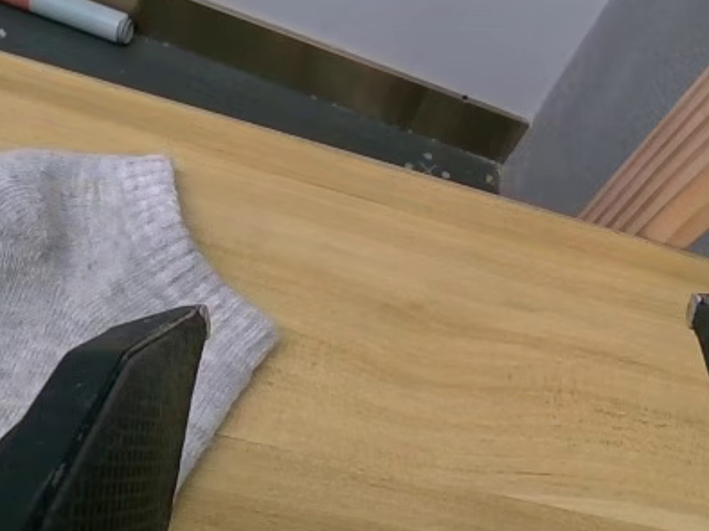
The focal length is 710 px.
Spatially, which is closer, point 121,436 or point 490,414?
point 121,436

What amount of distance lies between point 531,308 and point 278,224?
98 millimetres

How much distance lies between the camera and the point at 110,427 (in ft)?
0.235

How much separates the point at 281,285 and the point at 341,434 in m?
0.055

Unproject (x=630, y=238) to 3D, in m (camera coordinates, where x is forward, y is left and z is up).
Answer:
(0.298, -0.119, 0.011)

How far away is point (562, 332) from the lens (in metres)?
0.256

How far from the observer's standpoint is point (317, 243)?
0.826 feet

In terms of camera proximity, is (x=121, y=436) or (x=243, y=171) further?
(x=243, y=171)

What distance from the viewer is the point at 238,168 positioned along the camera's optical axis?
26.0 centimetres

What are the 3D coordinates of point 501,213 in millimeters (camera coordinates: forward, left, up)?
(287, -60, 21)

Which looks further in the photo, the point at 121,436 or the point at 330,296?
the point at 330,296

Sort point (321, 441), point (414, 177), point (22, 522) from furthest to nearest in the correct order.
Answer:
point (414, 177) → point (321, 441) → point (22, 522)

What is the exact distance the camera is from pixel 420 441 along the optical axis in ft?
0.704

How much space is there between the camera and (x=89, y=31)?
3.552ft

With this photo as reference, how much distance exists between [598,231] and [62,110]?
21.6 centimetres

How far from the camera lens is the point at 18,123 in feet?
0.796

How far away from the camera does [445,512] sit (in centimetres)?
20.3

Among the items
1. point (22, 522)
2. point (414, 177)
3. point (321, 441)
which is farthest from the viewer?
point (414, 177)

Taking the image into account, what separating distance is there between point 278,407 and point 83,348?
0.134 m

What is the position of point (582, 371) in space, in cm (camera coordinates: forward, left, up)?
(24.7, -8.0, -3.8)

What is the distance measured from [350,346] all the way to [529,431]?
2.53 inches

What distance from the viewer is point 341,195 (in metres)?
0.268
